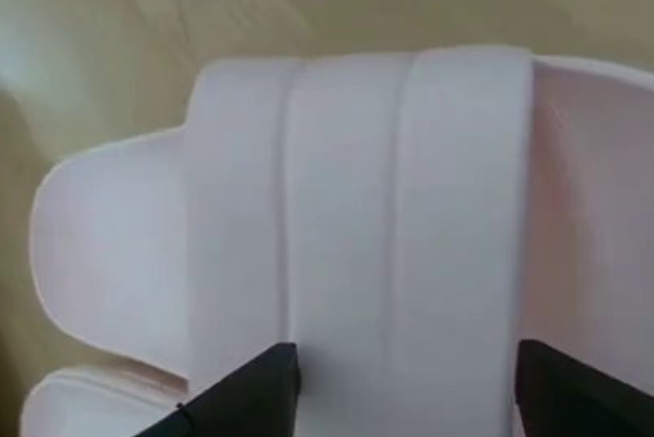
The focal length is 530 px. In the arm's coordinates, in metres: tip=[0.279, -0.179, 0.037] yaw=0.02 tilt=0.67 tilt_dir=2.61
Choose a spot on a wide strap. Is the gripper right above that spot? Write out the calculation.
Wide strap: at (385, 254)
Spot straight below the gripper: (405, 363)
Offset right in the image ≈ -0.002 m
Offset up in the image ≈ 0.022 m
Image right, in the arm's axes = (cos(yaw), sin(yaw)) = (cos(0.02), sin(0.02)) = (1.000, 0.020)
Image up, in the arm's axes = (-sin(yaw), cos(yaw)) = (-0.020, 1.000)
Move = offset right · image right + offset up · image up = -0.002 · (1.000, 0.020) + 0.022 · (-0.020, 1.000) = (-0.002, 0.022) m
Goal = tip + move = (0.279, -0.179) + (-0.002, 0.022) = (0.277, -0.157) m
Length of the move = √((-0.002)² + 0.022²) = 0.022 m
Lined up (within 0.02 m)? 0.022 ≥ 0.02, so no
